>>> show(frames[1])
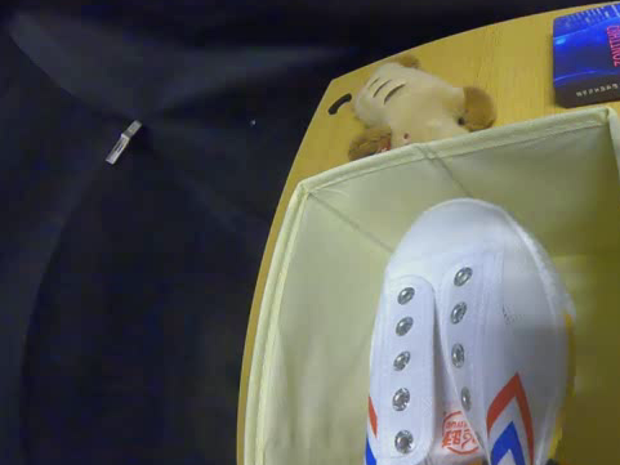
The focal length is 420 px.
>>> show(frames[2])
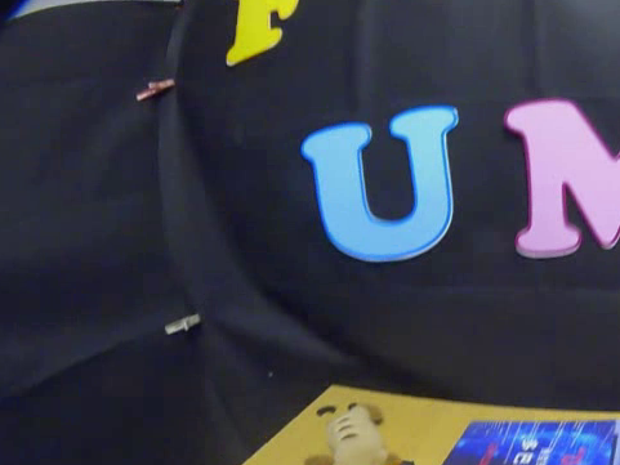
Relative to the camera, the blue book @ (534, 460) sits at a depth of 435 millimeters.
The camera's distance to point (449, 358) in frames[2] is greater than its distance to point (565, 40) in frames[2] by 224 millimeters.
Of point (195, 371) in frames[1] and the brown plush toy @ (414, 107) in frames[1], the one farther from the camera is point (195, 371) in frames[1].
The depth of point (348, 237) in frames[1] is 283 millimeters.
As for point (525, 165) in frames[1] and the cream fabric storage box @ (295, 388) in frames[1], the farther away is the cream fabric storage box @ (295, 388) in frames[1].
